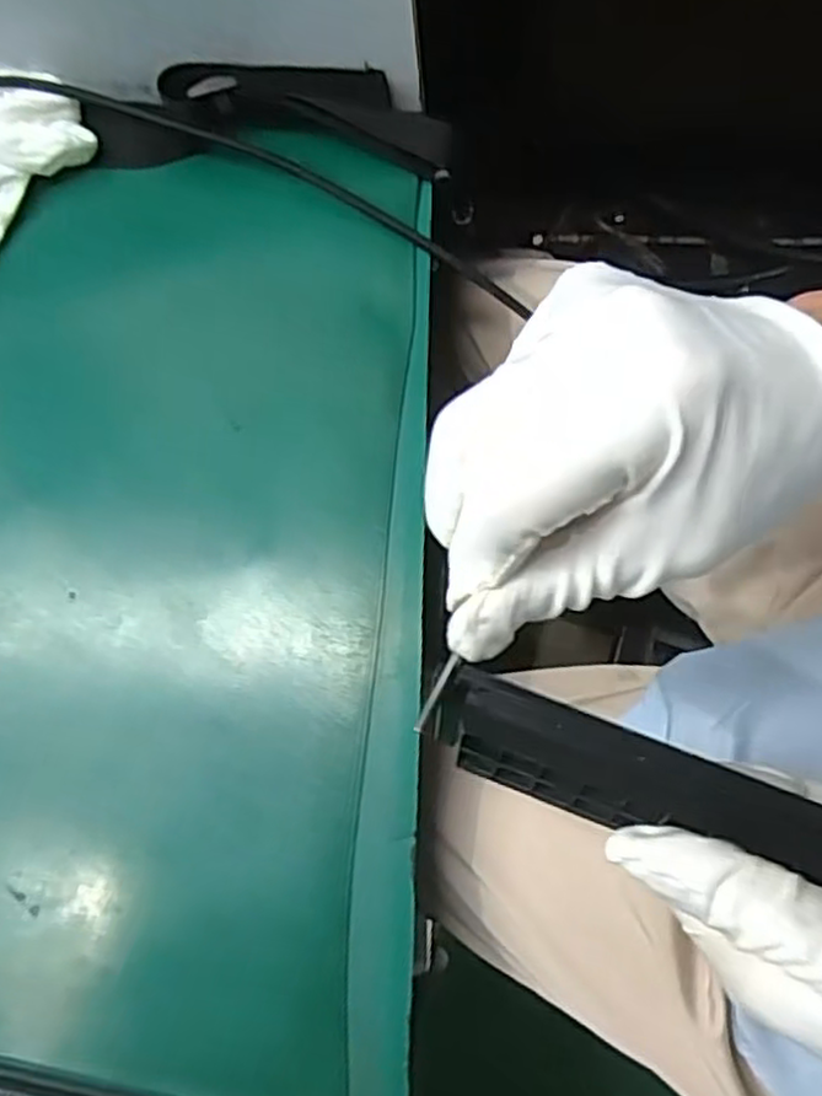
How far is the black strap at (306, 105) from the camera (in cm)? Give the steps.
Edges: (159, 74), (453, 157)
Actual size ≈ 15.4 cm
Size in pixels = √((453 - 159)² + (157 - 74)²) = 305 px
Focal length ≈ 850 px
Depth = focal length × actual size / size in pixels = 850 × 15.4 / 305 = 42.9 cm
